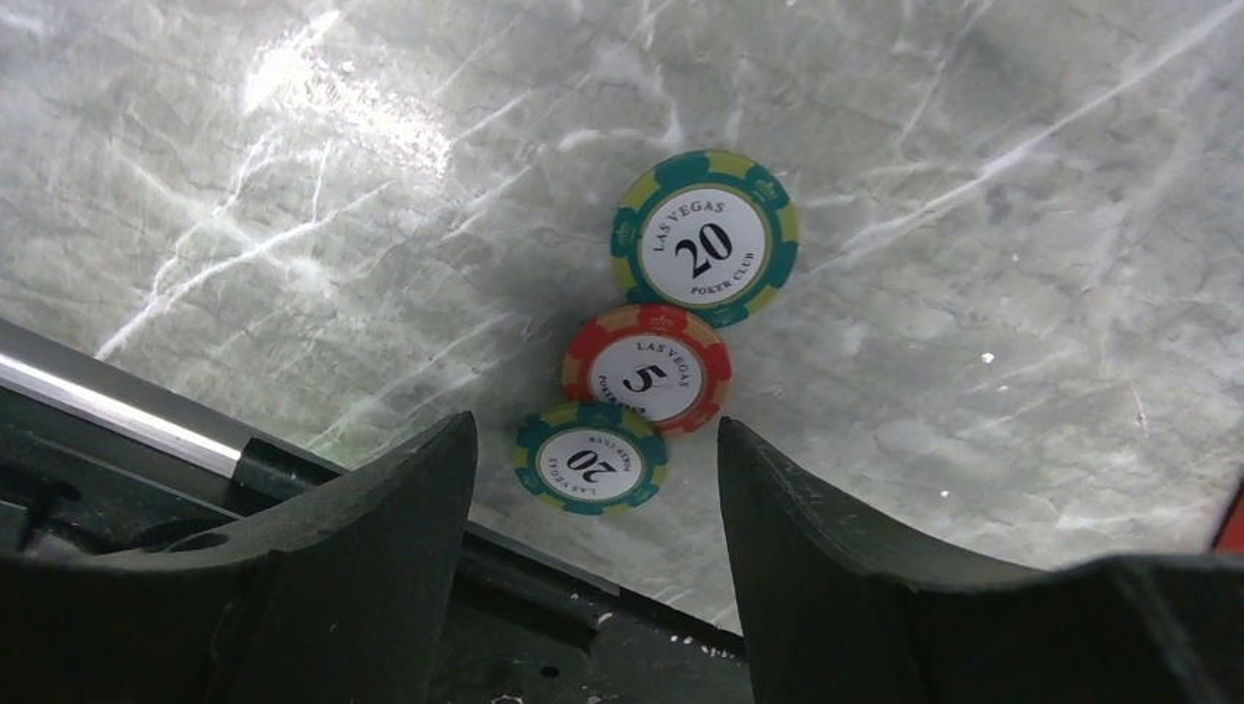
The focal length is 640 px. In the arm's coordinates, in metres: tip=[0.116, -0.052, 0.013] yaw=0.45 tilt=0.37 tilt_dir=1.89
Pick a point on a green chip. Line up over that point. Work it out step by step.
Green chip: at (588, 451)
Where the gripper would land: (594, 416)
Offset right in the image ≈ -0.001 m
Offset up in the image ≈ -0.012 m
Image right, in the arm's axes = (cos(yaw), sin(yaw)) = (cos(0.45), sin(0.45)) = (0.900, 0.435)
Image up, in the arm's axes = (-sin(yaw), cos(yaw)) = (-0.435, 0.900)
Move = offset right × image right + offset up × image up = -0.001 × (0.900, 0.435) + (-0.012) × (-0.435, 0.900) = (0.004, -0.011) m
Target = tip + move = (0.116, -0.052) + (0.004, -0.011) = (0.120, -0.063) m
Length of the move = √(0.004² + (-0.011)²) = 0.012 m
Already lined up (within 0.02 m)? 0.012 < 0.02, so yes
